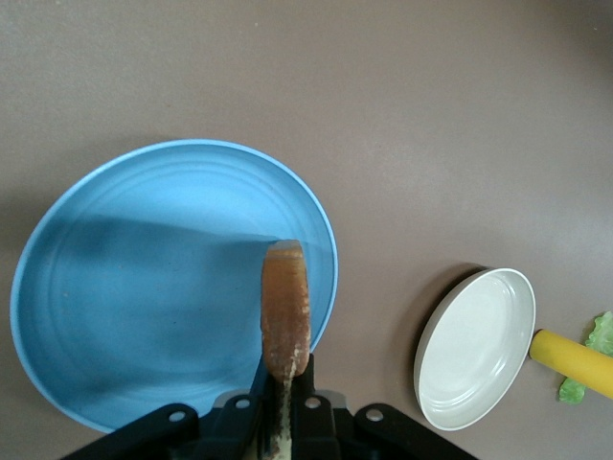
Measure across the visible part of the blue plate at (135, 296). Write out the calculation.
Actual span ≈ 19.4 cm
Edges: (24, 367), (312, 193)
Apparent span = sqrt((312 - 24)^2 + (367 - 193)^2) = 336 px
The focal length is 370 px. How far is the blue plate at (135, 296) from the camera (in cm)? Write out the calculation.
Distance from the camera = focal length * actual span / apparent span = 370 * 19.4 / 336 = 21.4 cm
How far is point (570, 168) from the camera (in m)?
0.47
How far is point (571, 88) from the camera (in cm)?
43.0
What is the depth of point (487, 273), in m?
0.39
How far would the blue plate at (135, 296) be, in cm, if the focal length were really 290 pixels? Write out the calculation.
Distance from the camera = focal length * actual span / apparent span = 290 * 19.4 / 336 = 16.7 cm
